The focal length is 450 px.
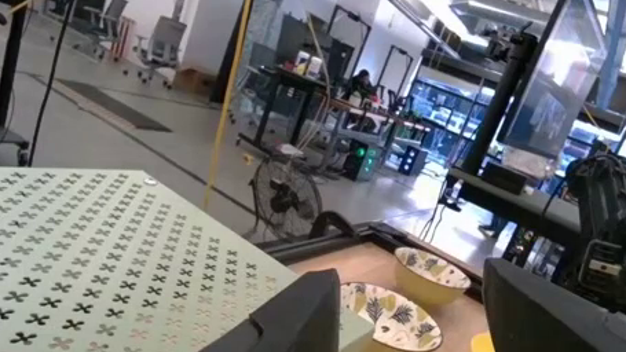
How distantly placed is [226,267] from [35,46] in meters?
5.065

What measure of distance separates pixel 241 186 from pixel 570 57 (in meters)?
2.530

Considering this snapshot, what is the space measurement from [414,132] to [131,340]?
4.683 metres

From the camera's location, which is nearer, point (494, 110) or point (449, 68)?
point (494, 110)

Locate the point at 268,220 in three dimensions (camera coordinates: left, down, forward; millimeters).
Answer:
(241, 256, 2564)

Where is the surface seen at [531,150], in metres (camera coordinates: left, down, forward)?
(-0.594, -0.070, 1.151)

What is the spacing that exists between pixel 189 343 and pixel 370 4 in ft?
16.732

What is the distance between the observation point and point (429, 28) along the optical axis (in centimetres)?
471.8

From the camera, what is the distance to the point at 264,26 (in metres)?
4.714

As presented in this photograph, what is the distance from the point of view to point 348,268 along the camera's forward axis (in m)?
0.655

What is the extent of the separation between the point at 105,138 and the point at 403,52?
9.954 ft

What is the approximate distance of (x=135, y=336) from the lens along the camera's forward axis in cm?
17.1

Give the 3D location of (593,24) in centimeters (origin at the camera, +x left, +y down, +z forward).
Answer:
(-77.8, -42.4, 116.4)

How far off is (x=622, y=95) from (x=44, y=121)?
484.1cm

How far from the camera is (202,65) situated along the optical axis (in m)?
5.227

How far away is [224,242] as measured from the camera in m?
0.277

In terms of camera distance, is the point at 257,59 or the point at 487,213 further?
the point at 257,59

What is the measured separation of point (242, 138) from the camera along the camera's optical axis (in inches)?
165.70

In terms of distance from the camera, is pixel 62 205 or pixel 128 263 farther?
pixel 62 205

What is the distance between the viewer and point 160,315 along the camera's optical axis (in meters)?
0.188

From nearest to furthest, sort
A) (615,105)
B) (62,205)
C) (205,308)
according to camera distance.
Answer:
(205,308), (62,205), (615,105)

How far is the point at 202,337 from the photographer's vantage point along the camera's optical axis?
181 mm

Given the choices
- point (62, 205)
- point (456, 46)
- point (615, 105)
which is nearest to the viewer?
point (62, 205)
